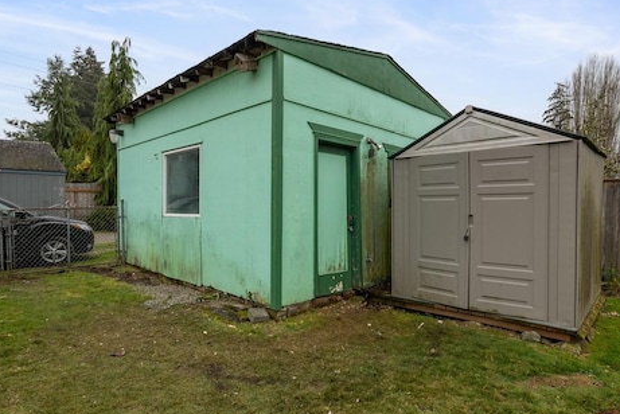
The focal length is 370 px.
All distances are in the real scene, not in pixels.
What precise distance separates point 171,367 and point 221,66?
3.76 metres

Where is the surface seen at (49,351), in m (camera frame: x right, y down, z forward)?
(-2.42, 1.37, 3.59)

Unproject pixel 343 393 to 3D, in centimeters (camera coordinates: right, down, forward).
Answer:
(26, 137, 261)

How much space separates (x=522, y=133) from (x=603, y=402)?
100 inches

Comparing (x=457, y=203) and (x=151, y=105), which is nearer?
(x=457, y=203)

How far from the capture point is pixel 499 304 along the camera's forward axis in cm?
380

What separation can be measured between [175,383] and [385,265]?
3684 millimetres

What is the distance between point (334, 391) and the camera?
104 inches

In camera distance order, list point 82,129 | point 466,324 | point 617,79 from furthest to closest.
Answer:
1. point 82,129
2. point 617,79
3. point 466,324

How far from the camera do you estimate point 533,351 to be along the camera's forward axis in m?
3.20

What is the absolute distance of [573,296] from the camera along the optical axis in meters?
3.31

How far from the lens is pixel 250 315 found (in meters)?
4.28

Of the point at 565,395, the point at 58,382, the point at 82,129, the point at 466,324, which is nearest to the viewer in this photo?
the point at 565,395

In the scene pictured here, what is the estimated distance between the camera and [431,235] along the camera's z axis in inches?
174

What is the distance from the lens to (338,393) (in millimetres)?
2614

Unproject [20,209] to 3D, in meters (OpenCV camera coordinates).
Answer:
(-5.31, 0.07, 7.27)

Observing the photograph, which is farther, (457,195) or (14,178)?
(14,178)

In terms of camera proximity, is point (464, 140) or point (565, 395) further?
point (464, 140)

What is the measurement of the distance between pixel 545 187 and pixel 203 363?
12.1 feet

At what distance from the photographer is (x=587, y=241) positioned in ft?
11.9

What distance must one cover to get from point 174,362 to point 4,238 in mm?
6011

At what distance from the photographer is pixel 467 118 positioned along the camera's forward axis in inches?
162

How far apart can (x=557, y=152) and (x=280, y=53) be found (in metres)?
3.13
